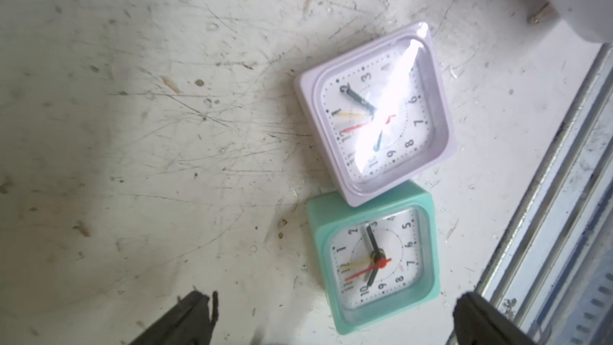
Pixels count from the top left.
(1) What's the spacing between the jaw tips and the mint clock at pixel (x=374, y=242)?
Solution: 4.2 centimetres
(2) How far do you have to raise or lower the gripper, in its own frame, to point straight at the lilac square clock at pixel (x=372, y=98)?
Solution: 5.9 centimetres up
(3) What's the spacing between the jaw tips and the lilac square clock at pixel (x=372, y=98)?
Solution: 8.1 centimetres
